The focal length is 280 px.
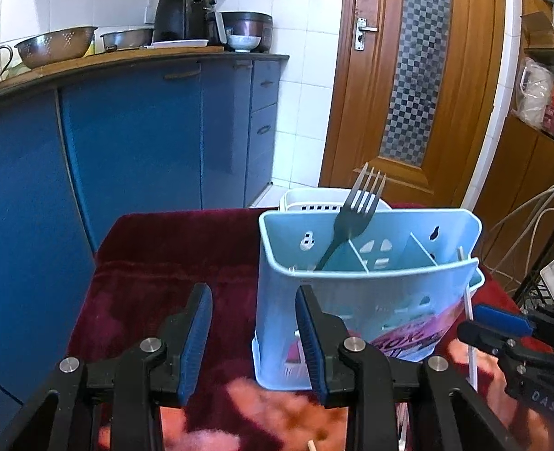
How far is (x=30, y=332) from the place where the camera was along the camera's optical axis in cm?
37.1

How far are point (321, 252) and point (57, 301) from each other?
0.558m

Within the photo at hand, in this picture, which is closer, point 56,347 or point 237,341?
point 237,341

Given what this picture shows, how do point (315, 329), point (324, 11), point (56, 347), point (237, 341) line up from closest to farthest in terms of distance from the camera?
1. point (315, 329)
2. point (237, 341)
3. point (56, 347)
4. point (324, 11)

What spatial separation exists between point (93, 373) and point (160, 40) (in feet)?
3.911

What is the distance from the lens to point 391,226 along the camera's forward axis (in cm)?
21.1

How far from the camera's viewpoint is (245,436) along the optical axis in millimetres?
171

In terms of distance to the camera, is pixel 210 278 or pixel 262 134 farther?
pixel 262 134

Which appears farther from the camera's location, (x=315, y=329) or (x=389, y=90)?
(x=389, y=90)

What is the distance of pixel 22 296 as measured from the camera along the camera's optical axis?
0.349 metres

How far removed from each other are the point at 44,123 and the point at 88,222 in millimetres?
238

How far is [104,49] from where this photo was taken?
2.297 ft

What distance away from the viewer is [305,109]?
146.8 cm

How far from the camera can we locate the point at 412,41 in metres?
1.076

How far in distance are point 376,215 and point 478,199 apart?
1491mm

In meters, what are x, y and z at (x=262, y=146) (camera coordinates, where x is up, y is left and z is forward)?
(0.415, 0.073, 1.438)

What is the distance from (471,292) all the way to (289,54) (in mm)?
1491

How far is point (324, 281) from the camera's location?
0.141 metres

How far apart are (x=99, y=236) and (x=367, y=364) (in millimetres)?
632

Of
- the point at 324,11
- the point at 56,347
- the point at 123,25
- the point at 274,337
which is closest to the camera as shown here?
the point at 274,337

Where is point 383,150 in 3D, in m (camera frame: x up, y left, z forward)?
(0.410, -0.593, 1.448)

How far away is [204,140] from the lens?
2.853 ft

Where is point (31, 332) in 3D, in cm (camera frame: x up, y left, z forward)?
(-22.1, 48.7, 37.2)
